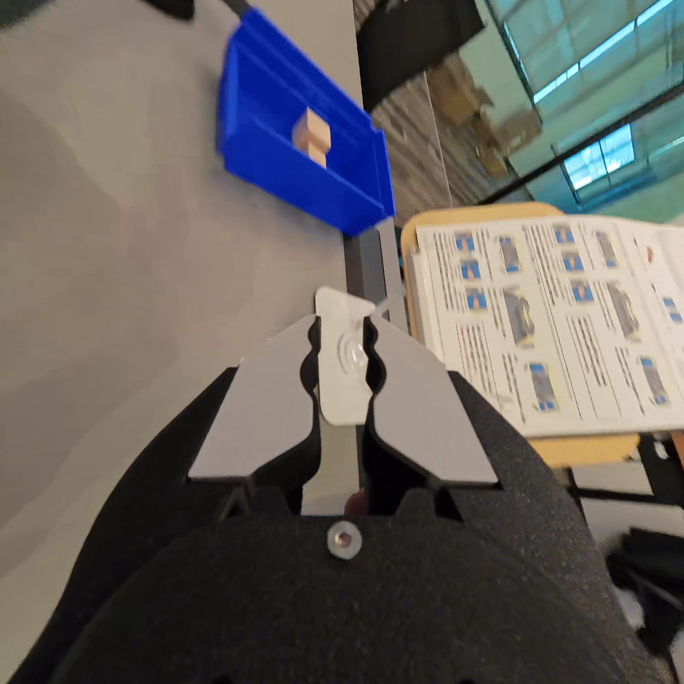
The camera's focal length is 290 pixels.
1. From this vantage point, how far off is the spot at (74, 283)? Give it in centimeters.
27.3 cm
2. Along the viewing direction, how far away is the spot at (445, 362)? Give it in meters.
0.348 m
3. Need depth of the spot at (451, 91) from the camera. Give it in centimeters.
381.3 cm
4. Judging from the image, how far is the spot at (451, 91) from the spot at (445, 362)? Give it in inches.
197.0 in
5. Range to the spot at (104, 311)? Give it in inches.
11.2 in
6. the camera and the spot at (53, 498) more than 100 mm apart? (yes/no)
yes
